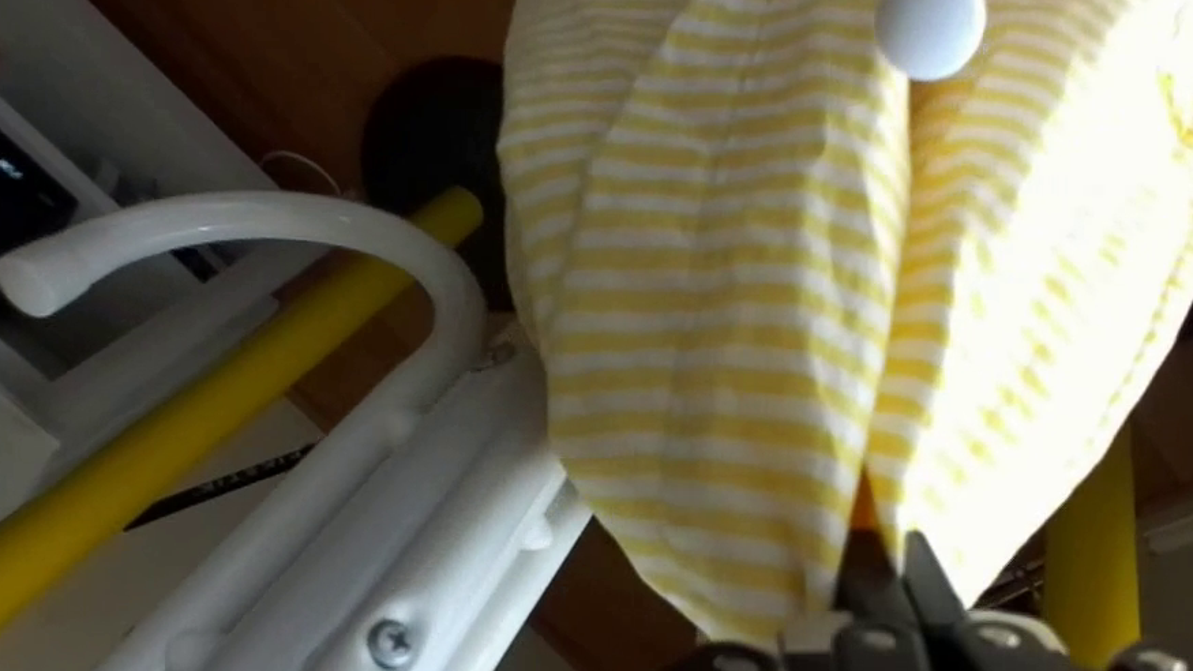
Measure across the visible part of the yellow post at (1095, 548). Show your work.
Actual size: about 6.1 cm
Edges: (1046, 550), (1136, 547)
Apparent size = sqrt((1136 - 1046)^2 + (550 - 547)^2) = 90 px
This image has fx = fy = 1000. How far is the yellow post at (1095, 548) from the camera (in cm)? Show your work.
Distance = focal length * actual size / apparent size = 1000 * 6.1 / 90 = 67.8 cm
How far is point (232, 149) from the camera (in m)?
1.352
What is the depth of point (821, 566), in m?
0.156
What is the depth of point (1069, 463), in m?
0.183
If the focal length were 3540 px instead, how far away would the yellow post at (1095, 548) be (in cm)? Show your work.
Distance = focal length * actual size / apparent size = 3540 * 6.1 / 90 = 239.9 cm
